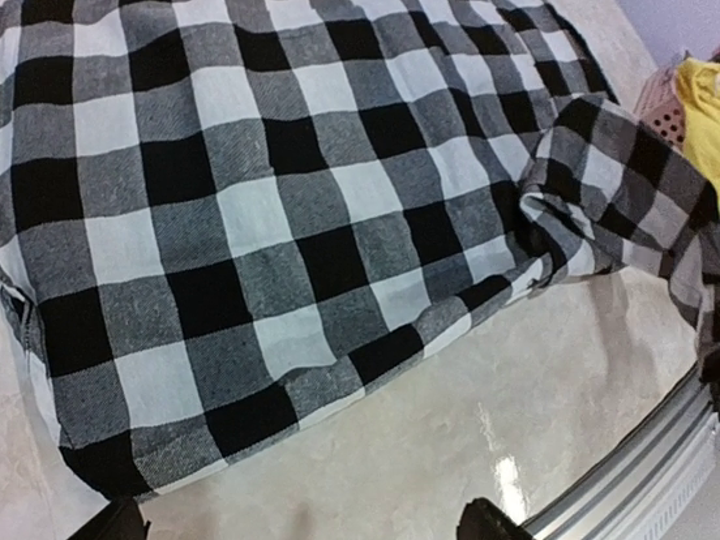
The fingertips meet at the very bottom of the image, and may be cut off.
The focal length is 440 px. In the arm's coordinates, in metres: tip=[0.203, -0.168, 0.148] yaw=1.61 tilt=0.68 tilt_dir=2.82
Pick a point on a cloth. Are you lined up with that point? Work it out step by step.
Cloth: at (252, 201)
Where the gripper would land, going straight down: (234, 457)
Gap right in the image: about 0.010 m
Gap up in the image: about 0.138 m
Image right, in the arm's axes = (cos(yaw), sin(yaw)) = (cos(1.61), sin(1.61)) = (-0.039, 0.999)
Image up, in the arm's axes = (-sin(yaw), cos(yaw)) = (-0.999, -0.039)
Move = gap right * image right + gap up * image up = 0.010 * (-0.039, 0.999) + 0.138 * (-0.999, -0.039) = (-0.138, 0.005) m
Goal = tip + move = (0.203, -0.168) + (-0.138, 0.005) = (0.065, -0.163) m
Distance to move = sqrt((-0.138)^2 + 0.005^2) = 0.138 m
Lined up (within 0.02 m)? 0.138 >= 0.02, so no
